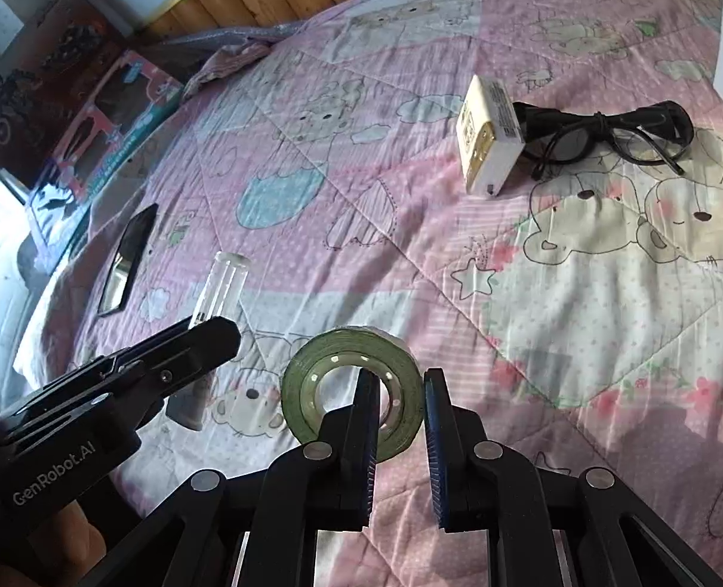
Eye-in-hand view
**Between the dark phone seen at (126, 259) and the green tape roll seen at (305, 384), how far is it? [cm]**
46.4cm.

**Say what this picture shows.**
A black gripper holds a roll of green tape above a pastel bedspread with a few small items lying on it.

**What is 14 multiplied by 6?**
It is 84.

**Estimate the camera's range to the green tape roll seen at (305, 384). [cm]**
12.0cm.

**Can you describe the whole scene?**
A black gripper is holding a green roll of tape over a bed with a pink cartoon-print cover. A small box and a pair of black glasses lie on the cover, with a dark, flat, phone-like object off to the left. Part of another black gripper arm, holding a tool with a clear handle, comes in from the left.

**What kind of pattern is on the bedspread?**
It has cartoon bears along with flowers, stars and other soft pastel shapes.

